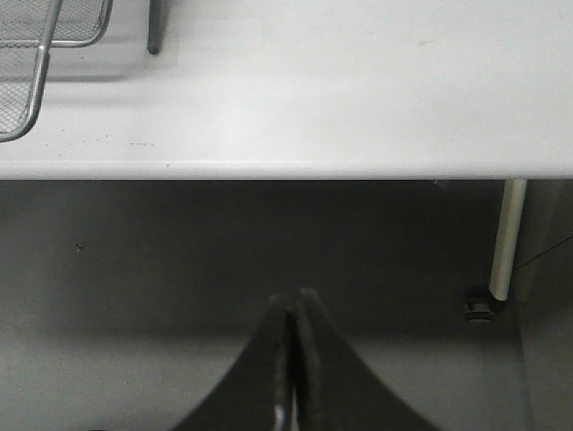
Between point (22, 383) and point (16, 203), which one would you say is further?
point (16, 203)

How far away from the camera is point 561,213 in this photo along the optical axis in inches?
29.73

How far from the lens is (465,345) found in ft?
3.48

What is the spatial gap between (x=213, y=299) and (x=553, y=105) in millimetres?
876

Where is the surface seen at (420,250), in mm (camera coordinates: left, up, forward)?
(-316, -82, 1136)

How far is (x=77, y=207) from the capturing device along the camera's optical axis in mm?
1220

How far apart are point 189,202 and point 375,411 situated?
1166 mm

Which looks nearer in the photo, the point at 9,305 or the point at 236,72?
the point at 236,72

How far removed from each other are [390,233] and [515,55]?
2.489ft

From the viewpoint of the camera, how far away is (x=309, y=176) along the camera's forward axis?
393 millimetres

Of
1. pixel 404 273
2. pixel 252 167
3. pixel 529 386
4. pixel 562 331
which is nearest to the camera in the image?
pixel 252 167

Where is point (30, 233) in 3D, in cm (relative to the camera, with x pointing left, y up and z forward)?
(63.8, -4.5, 120.6)

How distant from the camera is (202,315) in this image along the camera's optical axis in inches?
44.03

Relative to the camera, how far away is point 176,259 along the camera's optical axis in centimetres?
116.3

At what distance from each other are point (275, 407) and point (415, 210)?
1145mm

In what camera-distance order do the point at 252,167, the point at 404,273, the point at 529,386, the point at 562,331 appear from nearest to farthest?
the point at 252,167
the point at 562,331
the point at 529,386
the point at 404,273

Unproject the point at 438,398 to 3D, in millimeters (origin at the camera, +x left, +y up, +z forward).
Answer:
(-320, -384, 1028)

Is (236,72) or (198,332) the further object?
(198,332)

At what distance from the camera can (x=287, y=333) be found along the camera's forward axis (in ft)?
0.30

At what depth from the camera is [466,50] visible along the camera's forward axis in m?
0.42

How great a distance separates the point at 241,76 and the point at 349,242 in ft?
2.55

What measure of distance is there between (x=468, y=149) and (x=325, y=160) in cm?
11.6

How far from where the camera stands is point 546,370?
88.4 centimetres
